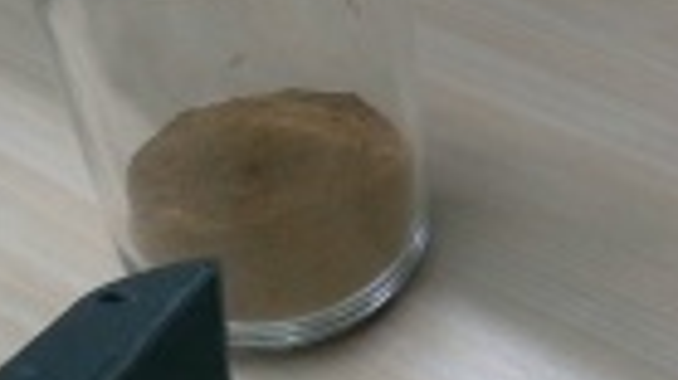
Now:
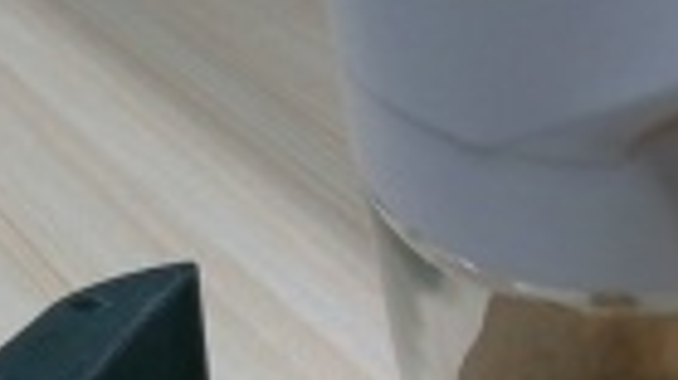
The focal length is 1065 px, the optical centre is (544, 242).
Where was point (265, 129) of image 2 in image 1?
out of view
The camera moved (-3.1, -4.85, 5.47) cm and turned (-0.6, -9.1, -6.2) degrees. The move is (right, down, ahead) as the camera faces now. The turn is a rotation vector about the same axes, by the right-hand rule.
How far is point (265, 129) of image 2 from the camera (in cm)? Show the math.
Same point in image 1: out of view, so can't triangulate
Depth ≈ 26.1 cm
